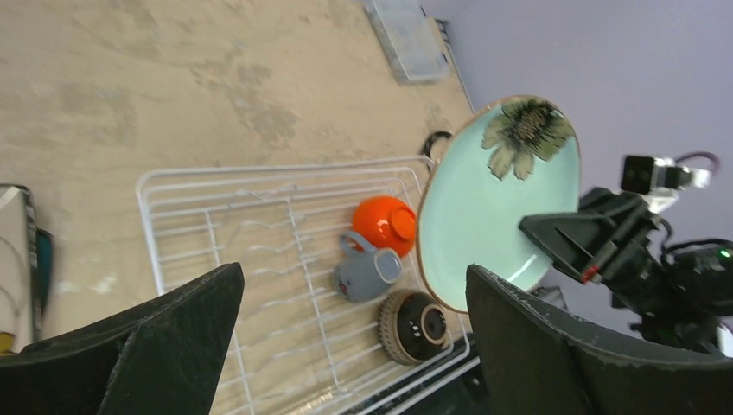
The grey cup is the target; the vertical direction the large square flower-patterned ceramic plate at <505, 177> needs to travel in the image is down.
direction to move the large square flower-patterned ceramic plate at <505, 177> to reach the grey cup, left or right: left
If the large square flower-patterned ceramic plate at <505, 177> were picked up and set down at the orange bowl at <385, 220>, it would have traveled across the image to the left.
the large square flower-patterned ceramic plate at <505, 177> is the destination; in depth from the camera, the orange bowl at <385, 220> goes closer
